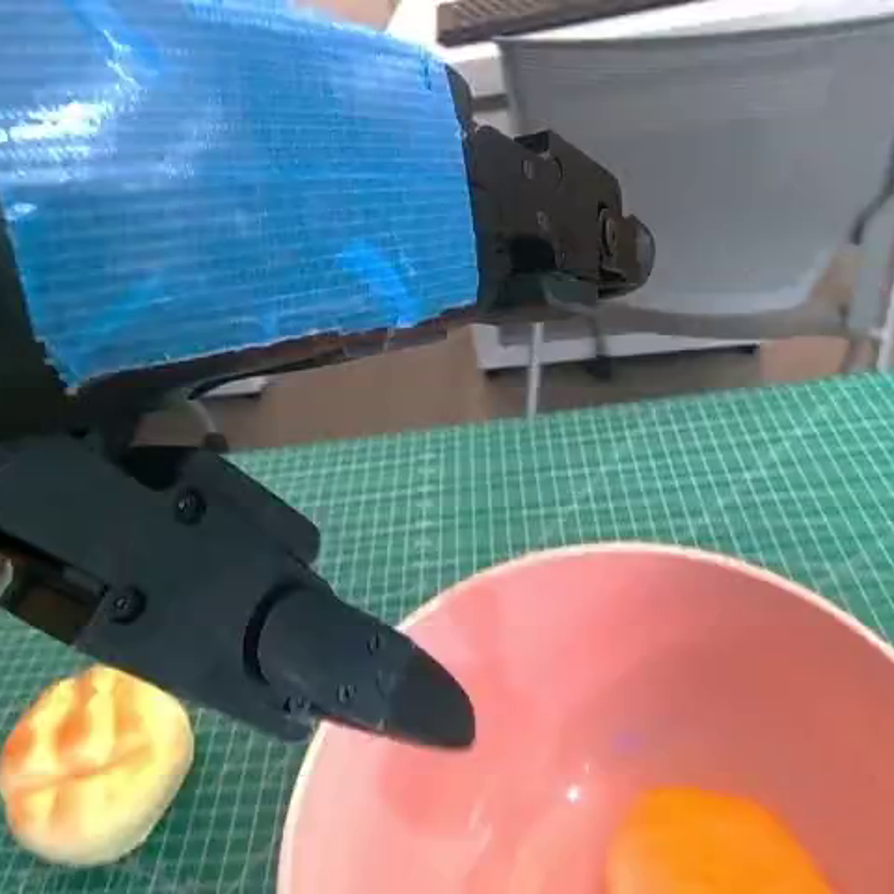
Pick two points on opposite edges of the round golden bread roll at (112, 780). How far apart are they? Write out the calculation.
Actual span ≈ 7.2 cm
Endpoints: (18, 723), (165, 812)
Span in the image = √((165 − 18)² + (812 − 723)²) = 172 px
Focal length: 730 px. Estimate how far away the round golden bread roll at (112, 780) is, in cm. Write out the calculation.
Distance = focal length × actual span / span in the image = 730 × 7.2 / 172 = 30.6 cm
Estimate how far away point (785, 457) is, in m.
0.42
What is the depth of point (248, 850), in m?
0.30
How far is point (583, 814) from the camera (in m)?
0.28
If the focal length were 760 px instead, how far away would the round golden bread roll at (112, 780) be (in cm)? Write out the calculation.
Distance = focal length × actual span / span in the image = 760 × 7.2 / 172 = 31.8 cm
